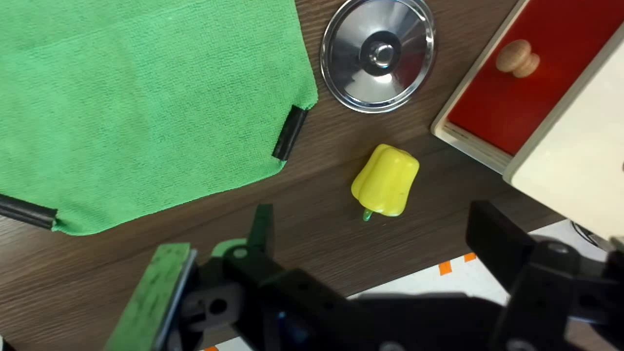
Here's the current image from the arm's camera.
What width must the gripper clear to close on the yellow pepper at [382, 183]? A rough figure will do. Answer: Approximately 0.05 m.
